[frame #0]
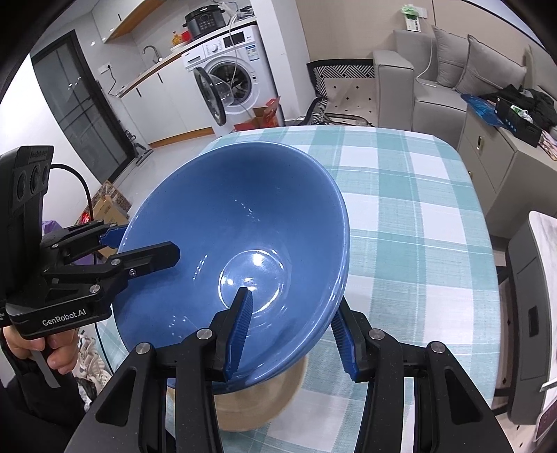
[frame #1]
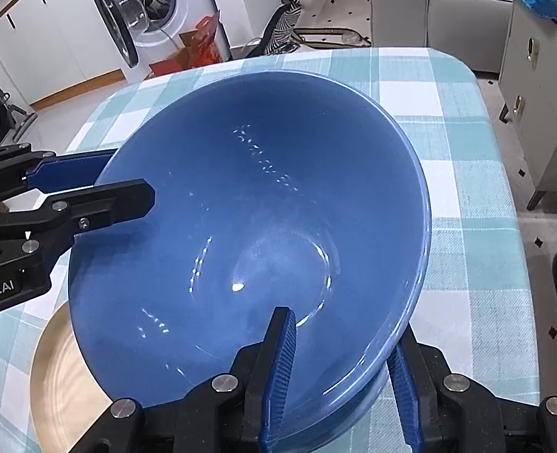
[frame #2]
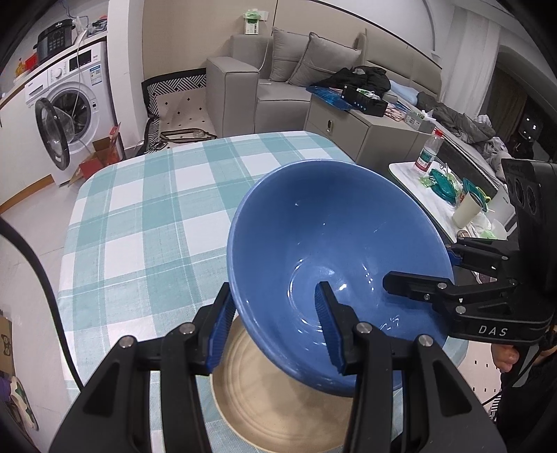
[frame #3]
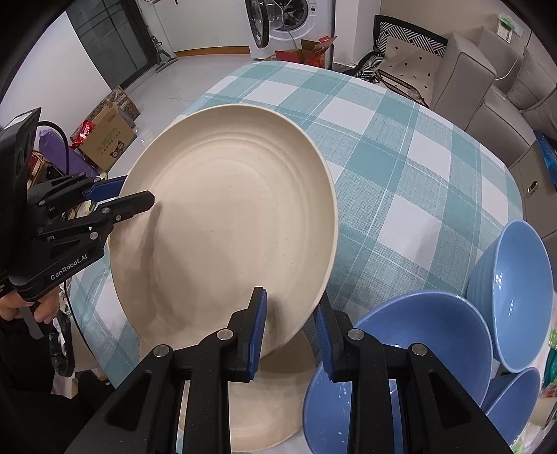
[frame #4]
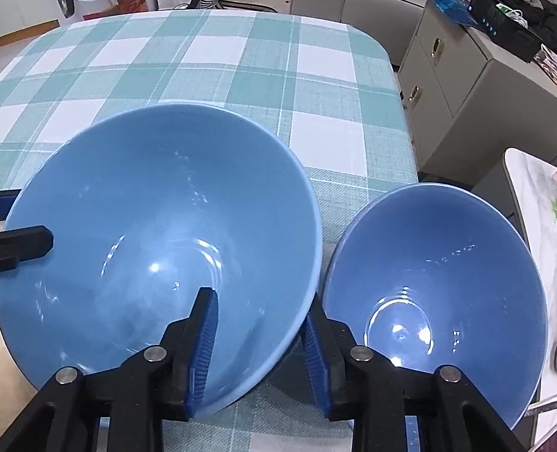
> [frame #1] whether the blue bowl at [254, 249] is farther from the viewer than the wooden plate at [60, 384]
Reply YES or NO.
NO
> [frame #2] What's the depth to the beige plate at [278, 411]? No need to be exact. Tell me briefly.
Looking through the camera, the beige plate at [278, 411] is about 17 cm away.
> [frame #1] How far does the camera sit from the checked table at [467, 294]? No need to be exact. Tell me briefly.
The checked table at [467, 294] appears at a camera distance of 24 cm.
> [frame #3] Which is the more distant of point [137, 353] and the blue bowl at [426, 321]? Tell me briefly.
For point [137, 353] versus the blue bowl at [426, 321], the deeper object is point [137, 353].
